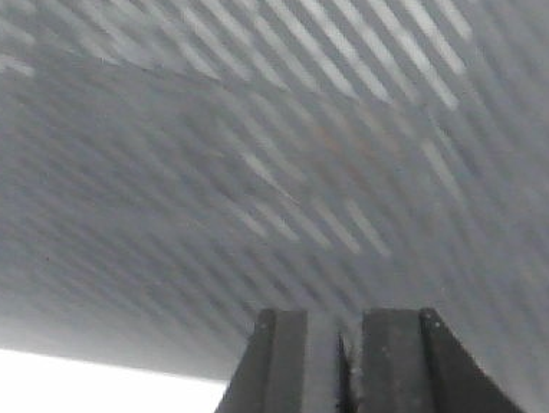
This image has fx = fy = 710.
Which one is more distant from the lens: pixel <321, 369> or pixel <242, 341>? pixel <242, 341>
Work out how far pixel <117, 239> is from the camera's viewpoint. approximately 36.4 cm
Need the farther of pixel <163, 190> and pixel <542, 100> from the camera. pixel <163, 190>
